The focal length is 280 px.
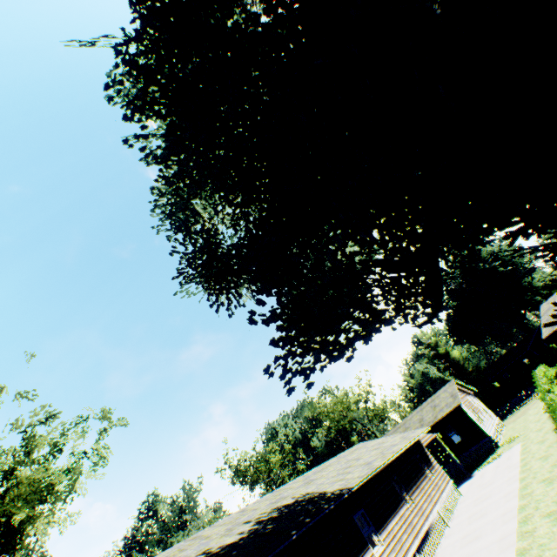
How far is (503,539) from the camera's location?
38.4 feet

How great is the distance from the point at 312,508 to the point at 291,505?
1.99 meters

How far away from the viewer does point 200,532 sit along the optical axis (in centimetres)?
1348

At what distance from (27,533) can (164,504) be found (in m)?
86.4

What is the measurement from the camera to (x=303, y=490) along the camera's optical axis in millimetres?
15266

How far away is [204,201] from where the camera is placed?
18.8 meters

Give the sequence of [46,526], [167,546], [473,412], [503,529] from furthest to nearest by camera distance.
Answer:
[167,546]
[473,412]
[46,526]
[503,529]

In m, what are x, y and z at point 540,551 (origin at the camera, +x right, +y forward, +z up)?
(8.89, 9.44, -9.25)

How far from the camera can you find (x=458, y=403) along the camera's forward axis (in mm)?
27969

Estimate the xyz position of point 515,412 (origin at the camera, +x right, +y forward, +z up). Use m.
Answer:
(31.80, 37.34, -17.91)

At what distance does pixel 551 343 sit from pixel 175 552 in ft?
254

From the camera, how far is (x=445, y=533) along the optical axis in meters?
16.4

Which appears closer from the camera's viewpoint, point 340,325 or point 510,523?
point 340,325

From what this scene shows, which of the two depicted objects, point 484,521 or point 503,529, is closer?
point 503,529

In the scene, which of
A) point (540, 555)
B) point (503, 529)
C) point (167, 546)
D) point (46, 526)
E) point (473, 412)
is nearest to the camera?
point (540, 555)

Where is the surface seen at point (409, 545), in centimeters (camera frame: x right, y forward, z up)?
(660, 1404, -1345)

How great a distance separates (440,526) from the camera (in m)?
18.3

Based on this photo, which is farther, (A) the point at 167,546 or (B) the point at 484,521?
(A) the point at 167,546

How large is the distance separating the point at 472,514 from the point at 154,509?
83948mm

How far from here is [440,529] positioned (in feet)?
58.1

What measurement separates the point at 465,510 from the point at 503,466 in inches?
205

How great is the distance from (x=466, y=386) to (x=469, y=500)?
20.4m

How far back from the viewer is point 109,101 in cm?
1220
